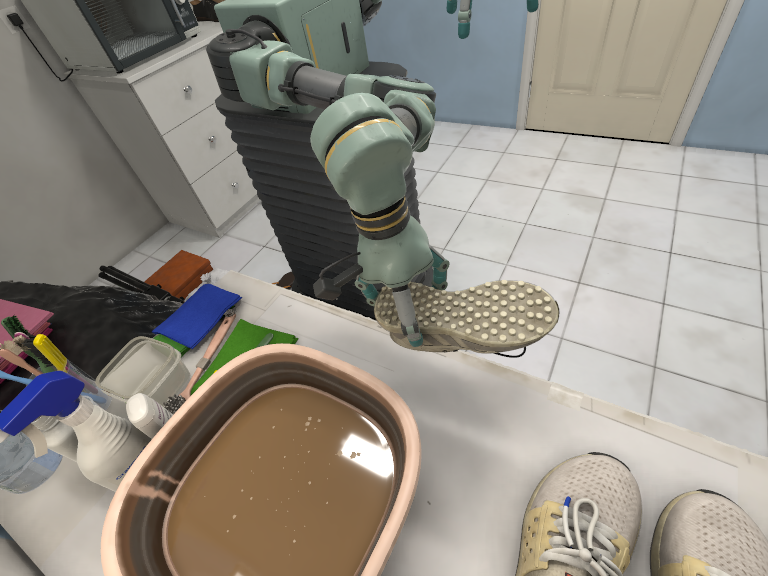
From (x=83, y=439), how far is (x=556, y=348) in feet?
4.574

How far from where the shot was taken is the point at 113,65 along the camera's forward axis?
1.598m

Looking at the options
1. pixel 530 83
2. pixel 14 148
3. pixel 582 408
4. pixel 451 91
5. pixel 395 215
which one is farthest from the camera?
pixel 451 91

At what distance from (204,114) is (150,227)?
80.7 centimetres

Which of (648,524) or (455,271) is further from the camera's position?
(455,271)

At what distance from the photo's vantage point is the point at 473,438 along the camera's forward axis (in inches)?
22.69

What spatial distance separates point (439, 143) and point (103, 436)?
2453 millimetres

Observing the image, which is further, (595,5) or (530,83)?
(530,83)

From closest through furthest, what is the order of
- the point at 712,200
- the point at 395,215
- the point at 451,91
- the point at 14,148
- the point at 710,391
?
the point at 395,215 → the point at 710,391 → the point at 14,148 → the point at 712,200 → the point at 451,91

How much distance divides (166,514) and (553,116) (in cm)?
264.4

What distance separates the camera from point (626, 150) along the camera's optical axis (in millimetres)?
2214

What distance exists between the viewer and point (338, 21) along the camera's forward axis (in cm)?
86.3

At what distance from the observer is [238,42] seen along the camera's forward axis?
700mm

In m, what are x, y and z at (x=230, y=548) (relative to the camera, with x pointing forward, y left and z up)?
(0.479, 0.186, -0.316)

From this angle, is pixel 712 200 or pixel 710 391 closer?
pixel 710 391

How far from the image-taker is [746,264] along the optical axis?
158.1 cm

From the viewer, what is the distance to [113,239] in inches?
85.17

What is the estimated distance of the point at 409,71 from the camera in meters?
2.621

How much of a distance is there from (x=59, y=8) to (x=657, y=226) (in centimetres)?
261.2

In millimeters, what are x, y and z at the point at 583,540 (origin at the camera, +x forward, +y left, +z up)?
(397, -201, -254)

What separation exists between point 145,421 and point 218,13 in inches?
30.43

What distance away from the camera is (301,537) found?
0.476m

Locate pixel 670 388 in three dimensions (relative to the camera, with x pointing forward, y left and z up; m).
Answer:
(1.297, -0.940, -0.330)
